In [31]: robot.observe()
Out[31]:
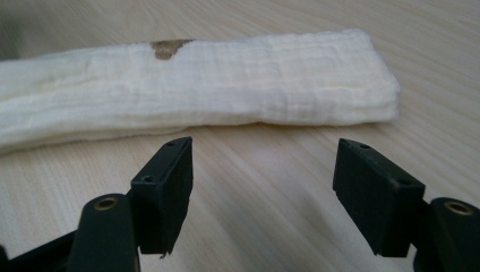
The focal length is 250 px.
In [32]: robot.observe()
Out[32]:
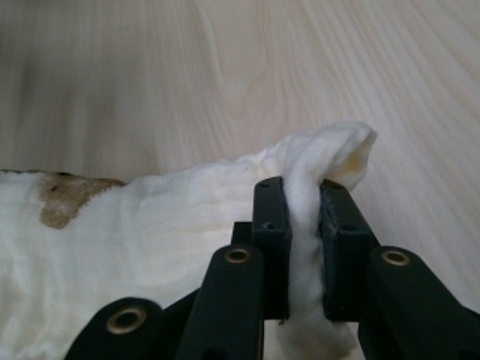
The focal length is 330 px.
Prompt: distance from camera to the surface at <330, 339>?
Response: 7.9cm

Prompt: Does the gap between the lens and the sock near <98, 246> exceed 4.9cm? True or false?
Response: true

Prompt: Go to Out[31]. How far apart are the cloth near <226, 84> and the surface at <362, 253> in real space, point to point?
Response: 11.0cm

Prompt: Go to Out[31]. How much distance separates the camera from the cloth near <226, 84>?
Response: 14.4cm

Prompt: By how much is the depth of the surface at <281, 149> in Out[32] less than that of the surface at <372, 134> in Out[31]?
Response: 3.2cm

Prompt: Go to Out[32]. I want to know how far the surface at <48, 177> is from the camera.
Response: 11.6cm

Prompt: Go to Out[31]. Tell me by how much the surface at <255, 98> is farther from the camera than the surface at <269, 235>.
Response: 2.5cm

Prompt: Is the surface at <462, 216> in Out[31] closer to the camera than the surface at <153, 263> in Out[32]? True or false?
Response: true

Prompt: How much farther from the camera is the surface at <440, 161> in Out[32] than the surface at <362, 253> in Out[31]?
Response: 3.1cm

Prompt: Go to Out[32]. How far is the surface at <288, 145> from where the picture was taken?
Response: 10.9cm

